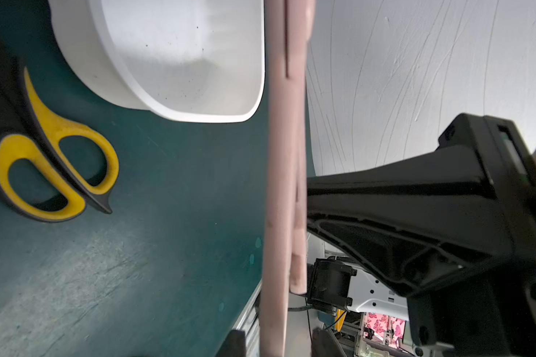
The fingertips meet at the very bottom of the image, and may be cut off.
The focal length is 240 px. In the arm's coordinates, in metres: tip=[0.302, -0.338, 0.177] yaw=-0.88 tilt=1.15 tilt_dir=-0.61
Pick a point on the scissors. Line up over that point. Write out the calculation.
Scissors: pixel (28, 130)
Where the gripper would land: (57, 264)
Gap right in the image ≈ -0.003 m
Gap up in the image ≈ 0.079 m
Image right, in the arm's axes = (cos(yaw), sin(yaw)) = (cos(-0.88), sin(-0.88)) = (0.637, -0.771)
Image up, in the arm's axes = (-sin(yaw), cos(yaw)) = (0.771, 0.637)
Move = gap right × image right + gap up × image up = -0.003 × (0.637, -0.771) + 0.079 × (0.771, 0.637) = (0.059, 0.053) m
New position = tip + move = (0.302, -0.338) + (0.059, 0.053) = (0.361, -0.285) m
Length of the move = √(0.059² + 0.053²) = 0.079 m
Lined up before the move (within 0.02 m)? 0.079 ≥ 0.02, so no
